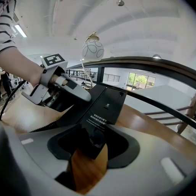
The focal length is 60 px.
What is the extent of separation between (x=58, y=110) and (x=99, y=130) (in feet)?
0.451

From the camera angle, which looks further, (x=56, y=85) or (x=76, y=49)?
(x=76, y=49)

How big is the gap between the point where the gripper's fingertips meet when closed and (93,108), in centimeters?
3.5

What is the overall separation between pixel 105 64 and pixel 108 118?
0.501 meters

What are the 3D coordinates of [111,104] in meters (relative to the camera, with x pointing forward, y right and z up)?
(0.132, 0.031, -0.015)

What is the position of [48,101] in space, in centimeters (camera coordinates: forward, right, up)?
(13.3, -14.3, -1.1)

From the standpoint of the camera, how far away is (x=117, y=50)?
432.3 cm

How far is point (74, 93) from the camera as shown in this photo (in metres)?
0.137

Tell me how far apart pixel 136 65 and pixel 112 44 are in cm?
543.5

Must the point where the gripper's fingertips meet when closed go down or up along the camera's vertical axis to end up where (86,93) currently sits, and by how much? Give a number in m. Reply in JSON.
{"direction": "up", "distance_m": 0.064}

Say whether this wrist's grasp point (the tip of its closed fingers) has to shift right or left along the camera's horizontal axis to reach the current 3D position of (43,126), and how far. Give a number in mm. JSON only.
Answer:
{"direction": "left", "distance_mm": 161}

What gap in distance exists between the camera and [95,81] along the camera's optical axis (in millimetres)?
647

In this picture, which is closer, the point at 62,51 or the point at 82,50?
the point at 82,50

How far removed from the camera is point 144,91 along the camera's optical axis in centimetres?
144.1

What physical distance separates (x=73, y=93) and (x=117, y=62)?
0.409 metres

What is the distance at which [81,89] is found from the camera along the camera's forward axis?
0.148m

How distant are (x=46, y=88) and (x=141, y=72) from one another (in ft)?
23.538

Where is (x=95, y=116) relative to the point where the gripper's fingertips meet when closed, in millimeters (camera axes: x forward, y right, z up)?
(11, 12, 13)

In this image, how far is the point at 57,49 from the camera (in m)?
2.865

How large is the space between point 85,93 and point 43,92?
0.110 meters

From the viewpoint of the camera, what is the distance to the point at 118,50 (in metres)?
4.295

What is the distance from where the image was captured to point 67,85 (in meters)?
0.132

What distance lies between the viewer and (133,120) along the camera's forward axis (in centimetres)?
21.7

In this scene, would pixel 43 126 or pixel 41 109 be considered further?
pixel 41 109

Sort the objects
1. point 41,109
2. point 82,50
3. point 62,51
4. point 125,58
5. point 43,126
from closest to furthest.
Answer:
point 43,126, point 41,109, point 82,50, point 125,58, point 62,51

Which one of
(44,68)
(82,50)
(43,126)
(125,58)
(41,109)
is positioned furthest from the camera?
(125,58)

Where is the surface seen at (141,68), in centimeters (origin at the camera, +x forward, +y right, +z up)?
(28.8, 26.3, 17.4)
